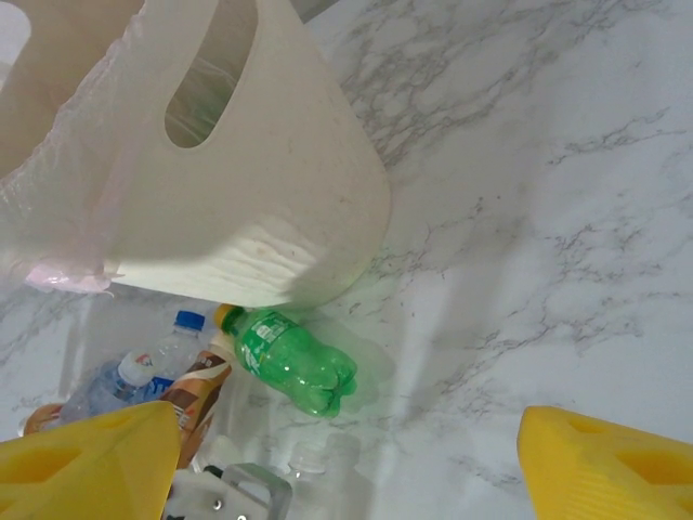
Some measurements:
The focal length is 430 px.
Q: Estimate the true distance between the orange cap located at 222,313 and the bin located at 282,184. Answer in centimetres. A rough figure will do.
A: 21 centimetres.
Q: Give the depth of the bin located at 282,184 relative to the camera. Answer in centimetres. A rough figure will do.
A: 26 centimetres.
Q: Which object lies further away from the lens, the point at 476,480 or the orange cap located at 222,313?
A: The orange cap located at 222,313.
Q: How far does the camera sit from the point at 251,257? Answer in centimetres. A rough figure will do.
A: 29 centimetres.
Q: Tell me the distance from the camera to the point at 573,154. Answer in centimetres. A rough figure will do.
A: 37 centimetres.
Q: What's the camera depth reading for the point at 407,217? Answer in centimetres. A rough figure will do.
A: 42 centimetres.
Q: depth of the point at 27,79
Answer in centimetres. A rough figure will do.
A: 33 centimetres.
